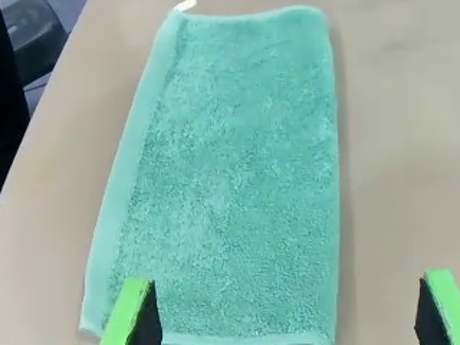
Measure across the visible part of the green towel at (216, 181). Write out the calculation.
Actual span: about 18.4 cm
Edge pixels: (109, 179), (338, 184)
Apparent span = sqrt((338 - 109)^2 + (184 - 179)^2) = 229 px
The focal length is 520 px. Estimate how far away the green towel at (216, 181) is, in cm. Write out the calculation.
Depth = focal length * actual span / apparent span = 520 * 18.4 / 229 = 41.8 cm
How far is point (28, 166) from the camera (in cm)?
43.2
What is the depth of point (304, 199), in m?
0.395
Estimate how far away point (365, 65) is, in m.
0.498
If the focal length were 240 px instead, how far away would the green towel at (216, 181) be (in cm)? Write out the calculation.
Depth = focal length * actual span / apparent span = 240 * 18.4 / 229 = 19.3 cm
